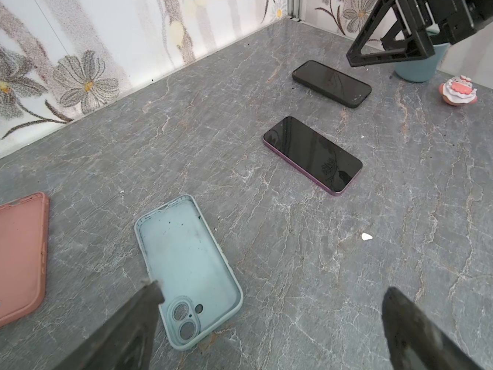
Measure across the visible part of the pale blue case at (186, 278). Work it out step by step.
Actual span ≈ 15.1 cm
Endpoints: (151, 211), (213, 330)
Span in pixels = √((213 − 151)² + (330 − 211)²) = 134 px
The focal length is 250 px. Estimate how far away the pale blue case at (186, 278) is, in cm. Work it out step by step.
Distance from the camera = focal length × actual span / span in pixels = 250 × 15.1 / 134 = 28.2 cm
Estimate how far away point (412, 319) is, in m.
0.074
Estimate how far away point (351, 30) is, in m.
0.705
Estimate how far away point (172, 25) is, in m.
0.536
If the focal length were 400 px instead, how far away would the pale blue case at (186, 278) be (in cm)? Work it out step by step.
Distance from the camera = focal length × actual span / span in pixels = 400 × 15.1 / 134 = 45.1 cm
